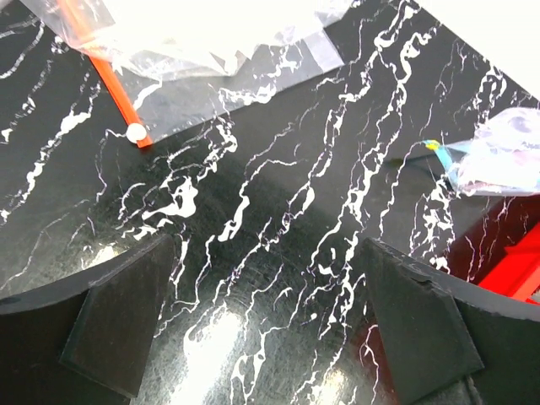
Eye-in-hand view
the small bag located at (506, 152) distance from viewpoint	36.5 centimeters
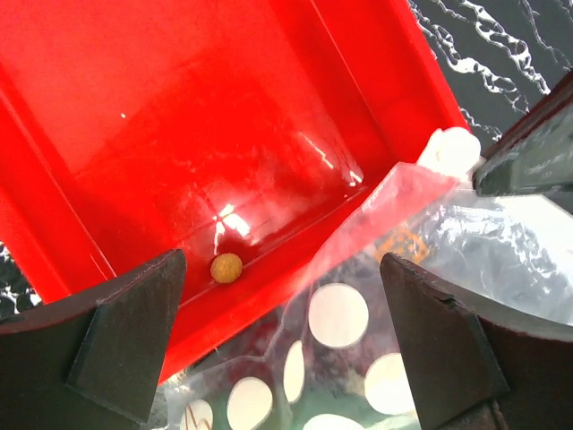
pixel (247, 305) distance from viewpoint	20.8 centimeters
